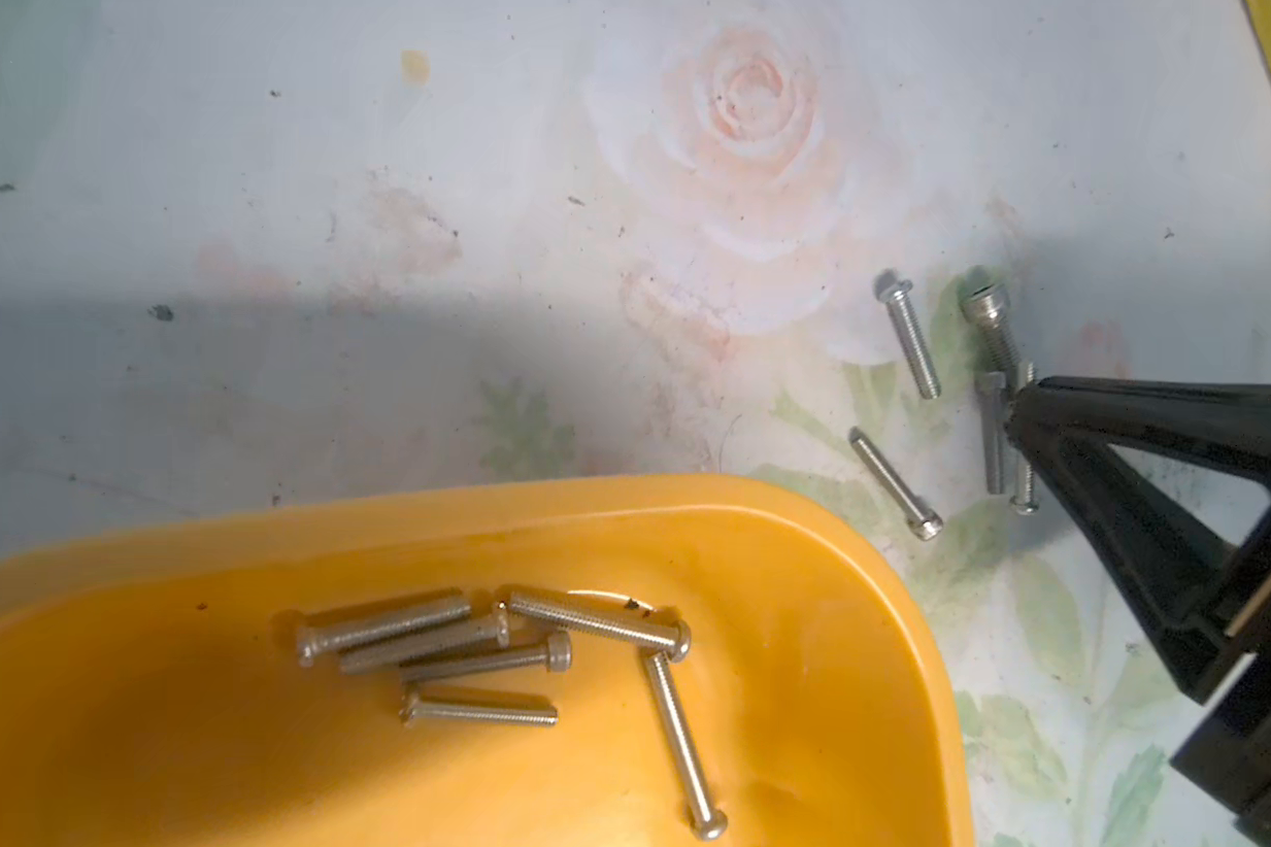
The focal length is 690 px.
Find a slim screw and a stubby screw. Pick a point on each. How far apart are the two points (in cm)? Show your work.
Slim screw: at (450, 608), depth ≈ 14.4 cm
Stubby screw: at (546, 655), depth ≈ 15.3 cm
Offset in the image plane ≈ 2.1 cm
Depth offset = 15.3 − 14.4 = 0.9 cm
Straight-line distance = √(offset in the image plane² + depth offset²) = √(2.1² + 0.9²) = 2.3 cm
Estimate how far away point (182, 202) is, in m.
0.132
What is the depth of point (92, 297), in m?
0.126
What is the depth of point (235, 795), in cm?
13.0
